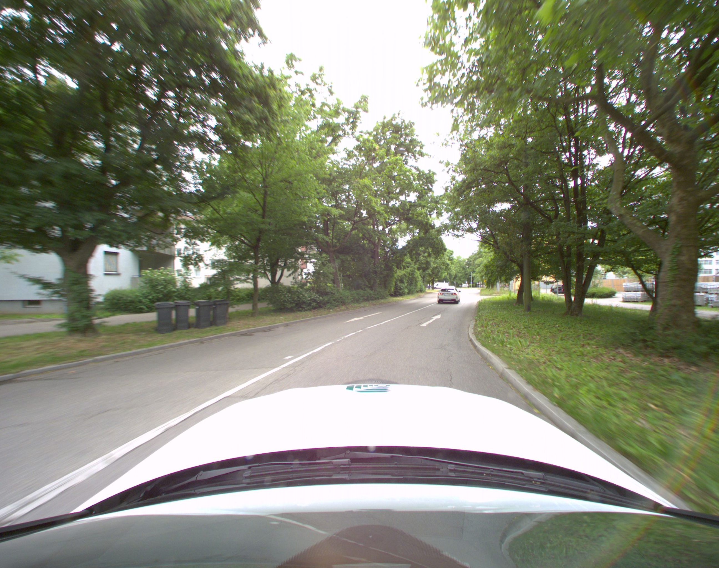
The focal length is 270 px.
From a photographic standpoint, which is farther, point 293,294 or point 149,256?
point 149,256

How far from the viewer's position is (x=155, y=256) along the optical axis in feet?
76.4

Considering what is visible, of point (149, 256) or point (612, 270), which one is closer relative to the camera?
point (612, 270)

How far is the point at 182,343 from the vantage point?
728 cm

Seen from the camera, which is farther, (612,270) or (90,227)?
(612,270)

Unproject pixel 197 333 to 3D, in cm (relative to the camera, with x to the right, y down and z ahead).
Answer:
(-516, 155, 832)

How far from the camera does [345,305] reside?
57.4 feet

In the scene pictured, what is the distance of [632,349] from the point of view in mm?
5266

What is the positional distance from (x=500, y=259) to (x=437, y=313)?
12.5 meters

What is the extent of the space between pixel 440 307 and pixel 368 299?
5.88 meters

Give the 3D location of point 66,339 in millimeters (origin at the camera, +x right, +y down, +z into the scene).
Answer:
(-7030, 1321, 6354)

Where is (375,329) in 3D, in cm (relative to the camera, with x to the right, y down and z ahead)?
(40, 166, 961)

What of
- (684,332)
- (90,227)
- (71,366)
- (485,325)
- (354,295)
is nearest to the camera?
(684,332)

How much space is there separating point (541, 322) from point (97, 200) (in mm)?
13447

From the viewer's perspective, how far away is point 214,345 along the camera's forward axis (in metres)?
7.31

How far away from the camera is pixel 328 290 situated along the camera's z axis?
1588 cm

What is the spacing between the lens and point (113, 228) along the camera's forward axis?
250 inches

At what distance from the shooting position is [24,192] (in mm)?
5206

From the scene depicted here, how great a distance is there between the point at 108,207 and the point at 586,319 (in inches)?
611

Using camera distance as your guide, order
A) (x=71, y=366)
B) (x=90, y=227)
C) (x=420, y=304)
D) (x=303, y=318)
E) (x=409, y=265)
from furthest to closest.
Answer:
(x=409, y=265), (x=420, y=304), (x=303, y=318), (x=90, y=227), (x=71, y=366)

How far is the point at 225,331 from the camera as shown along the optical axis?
8.78m

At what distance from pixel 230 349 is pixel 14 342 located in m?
4.71

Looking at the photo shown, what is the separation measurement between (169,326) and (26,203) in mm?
4124
